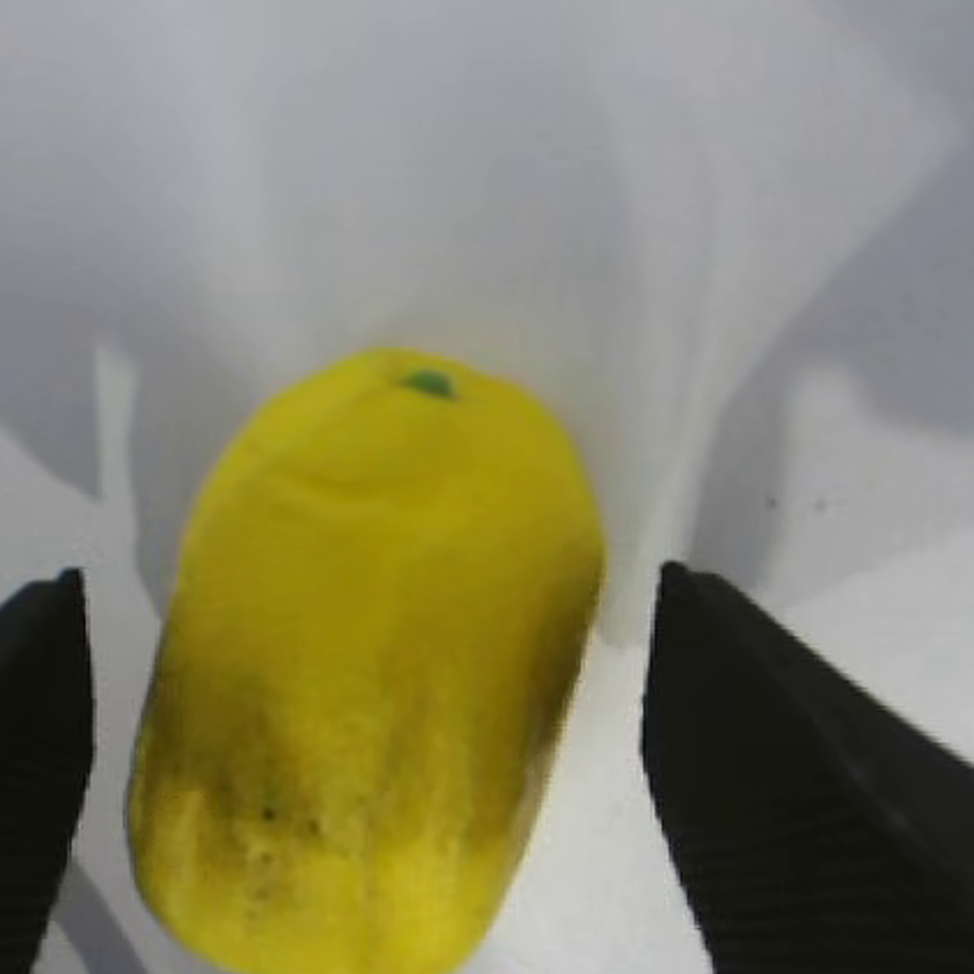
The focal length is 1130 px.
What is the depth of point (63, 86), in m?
0.15
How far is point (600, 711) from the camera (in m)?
0.14
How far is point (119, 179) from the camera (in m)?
0.15
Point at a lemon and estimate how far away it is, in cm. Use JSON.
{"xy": [369, 669], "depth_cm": 9.8}
